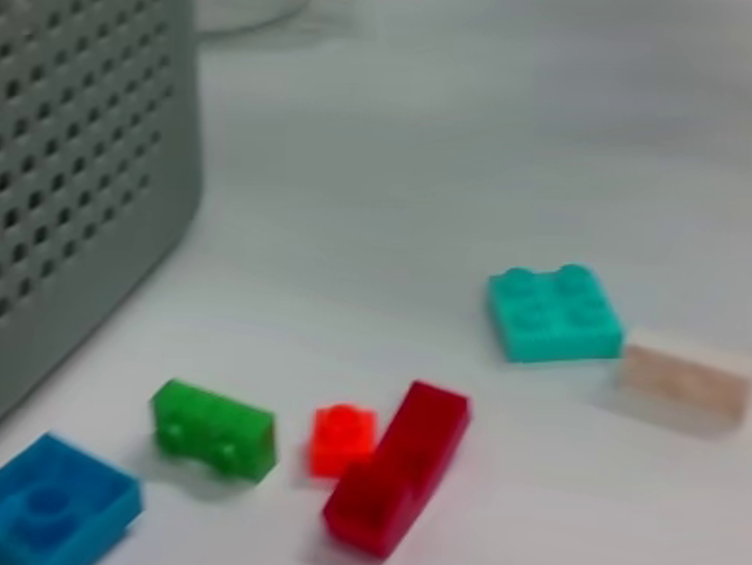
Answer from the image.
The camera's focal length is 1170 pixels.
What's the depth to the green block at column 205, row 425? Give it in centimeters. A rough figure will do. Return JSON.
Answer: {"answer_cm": 29}
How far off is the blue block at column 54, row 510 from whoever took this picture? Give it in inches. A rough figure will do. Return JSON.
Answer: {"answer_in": 11}
